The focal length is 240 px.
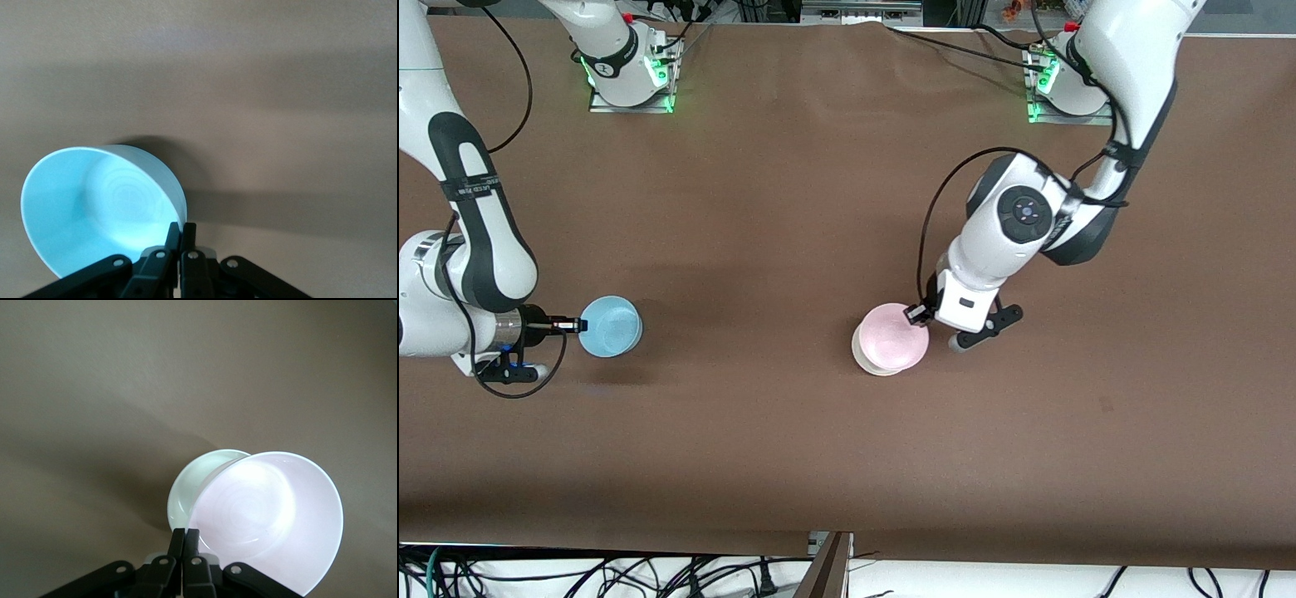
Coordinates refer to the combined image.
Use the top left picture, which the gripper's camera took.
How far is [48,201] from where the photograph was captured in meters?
0.170

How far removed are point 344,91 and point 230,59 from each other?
6.8 centimetres

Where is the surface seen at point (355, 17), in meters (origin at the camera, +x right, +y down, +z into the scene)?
(0.081, -0.069, 0.123)

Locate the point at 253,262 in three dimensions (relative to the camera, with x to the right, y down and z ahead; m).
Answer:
(0.045, 0.094, 0.199)

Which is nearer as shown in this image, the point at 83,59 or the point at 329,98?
the point at 329,98

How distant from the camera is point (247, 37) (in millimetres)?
138

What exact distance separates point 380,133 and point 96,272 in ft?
0.556

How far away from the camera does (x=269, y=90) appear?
146 mm

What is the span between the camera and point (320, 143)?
0.152 metres

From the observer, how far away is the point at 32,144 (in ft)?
0.667

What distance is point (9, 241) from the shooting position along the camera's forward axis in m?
0.263

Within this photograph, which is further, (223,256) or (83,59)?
(223,256)

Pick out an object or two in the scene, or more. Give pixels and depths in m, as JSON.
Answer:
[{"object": "tilted blue bowl", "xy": [99, 207], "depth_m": 0.196}]

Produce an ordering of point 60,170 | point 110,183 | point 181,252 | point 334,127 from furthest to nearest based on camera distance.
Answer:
point 110,183, point 60,170, point 334,127, point 181,252

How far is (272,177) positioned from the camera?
0.168m

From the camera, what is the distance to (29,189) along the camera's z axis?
15.6 centimetres

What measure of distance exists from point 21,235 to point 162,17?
26.5 cm

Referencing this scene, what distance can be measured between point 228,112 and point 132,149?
0.237 ft
